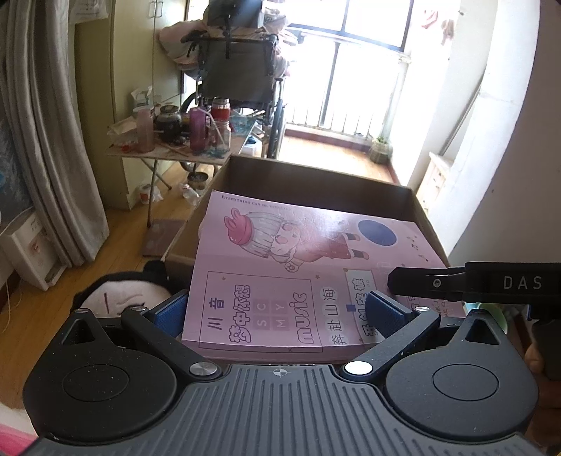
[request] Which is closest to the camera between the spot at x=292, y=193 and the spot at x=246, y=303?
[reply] the spot at x=246, y=303
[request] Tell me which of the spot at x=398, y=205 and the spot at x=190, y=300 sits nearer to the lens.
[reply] the spot at x=190, y=300
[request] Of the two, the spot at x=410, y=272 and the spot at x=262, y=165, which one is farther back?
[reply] the spot at x=262, y=165
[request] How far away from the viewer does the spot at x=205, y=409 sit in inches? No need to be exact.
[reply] about 2 inches
